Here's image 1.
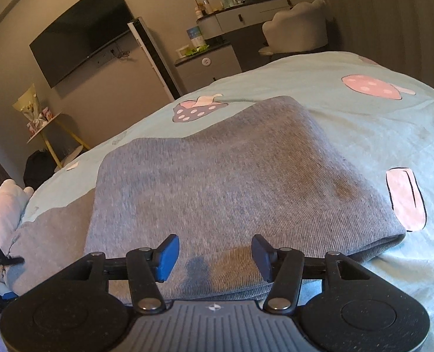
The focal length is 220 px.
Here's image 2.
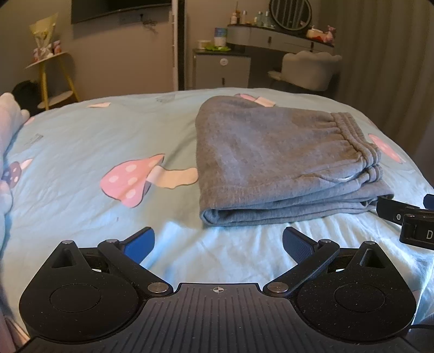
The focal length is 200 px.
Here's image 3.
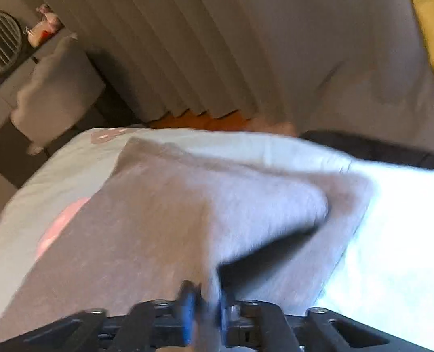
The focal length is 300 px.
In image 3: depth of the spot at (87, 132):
54.8 centimetres
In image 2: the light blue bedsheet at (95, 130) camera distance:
37.2 centimetres
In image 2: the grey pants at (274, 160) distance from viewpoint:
27.8 centimetres
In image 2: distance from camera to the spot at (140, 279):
6.6 centimetres
